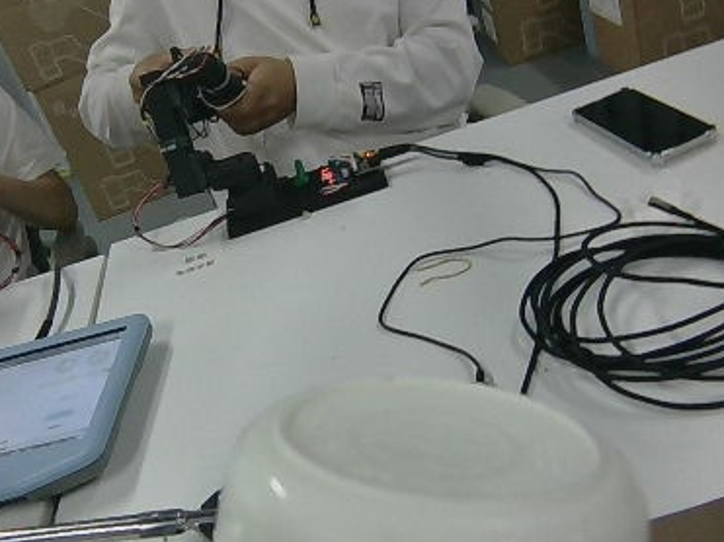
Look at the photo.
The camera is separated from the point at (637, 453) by 64.1 centimeters.
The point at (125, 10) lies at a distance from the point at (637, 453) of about 108.8 centimeters.
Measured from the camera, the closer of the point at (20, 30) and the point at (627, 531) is the point at (627, 531).
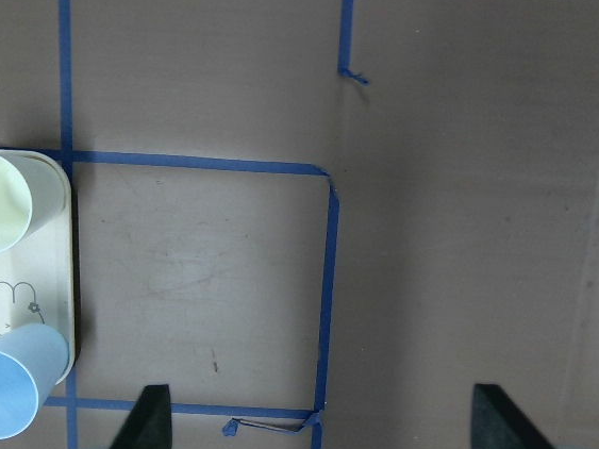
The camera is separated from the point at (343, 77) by 42.2 centimeters.
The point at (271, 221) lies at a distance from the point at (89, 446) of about 28.7 centimeters.
